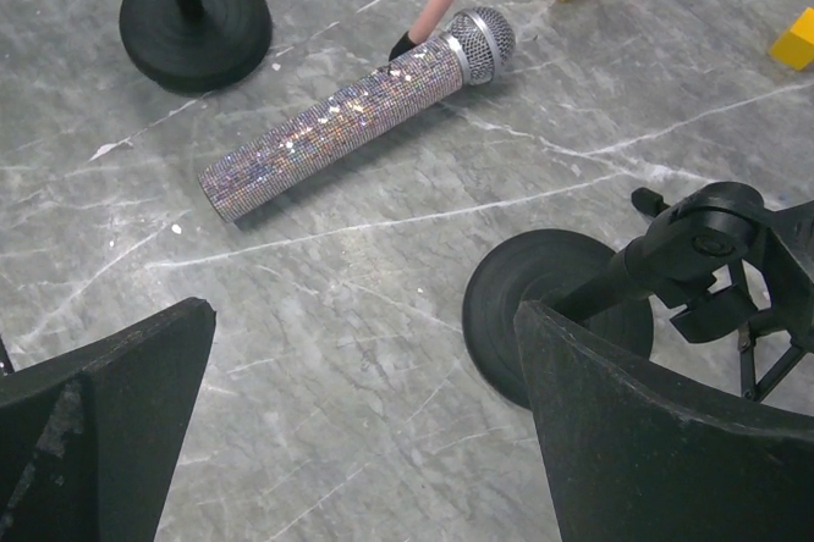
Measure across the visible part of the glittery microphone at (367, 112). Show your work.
True size ~ 22.6 cm
Opposite edges: (214, 207), (509, 25)
Size in the image = sqrt((509 - 214)**2 + (207 - 25)**2) = 347 px
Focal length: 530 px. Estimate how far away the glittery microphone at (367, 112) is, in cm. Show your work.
Depth = focal length * true size / size in the image = 530 * 22.6 / 347 = 34.5 cm
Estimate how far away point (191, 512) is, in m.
0.311
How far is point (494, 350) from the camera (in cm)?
31.6
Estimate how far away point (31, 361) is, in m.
0.343
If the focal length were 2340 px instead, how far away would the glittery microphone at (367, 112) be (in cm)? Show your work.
Depth = focal length * true size / size in the image = 2340 * 22.6 / 347 = 152.4 cm
